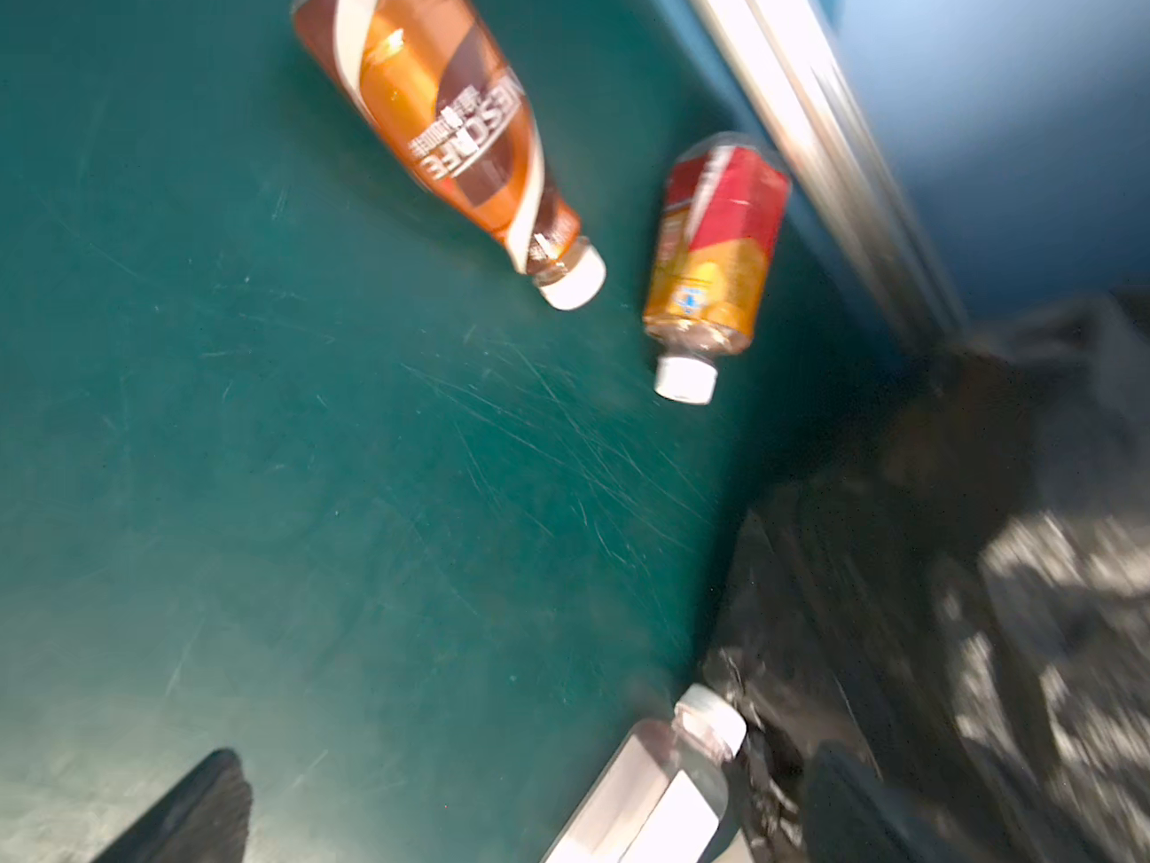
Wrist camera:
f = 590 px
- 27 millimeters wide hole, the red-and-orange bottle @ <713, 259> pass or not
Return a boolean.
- false
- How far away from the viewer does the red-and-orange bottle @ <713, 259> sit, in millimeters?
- 314 millimeters
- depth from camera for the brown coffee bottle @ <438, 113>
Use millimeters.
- 227 millimeters
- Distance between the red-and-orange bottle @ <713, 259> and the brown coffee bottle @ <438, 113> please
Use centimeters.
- 16.2 centimeters
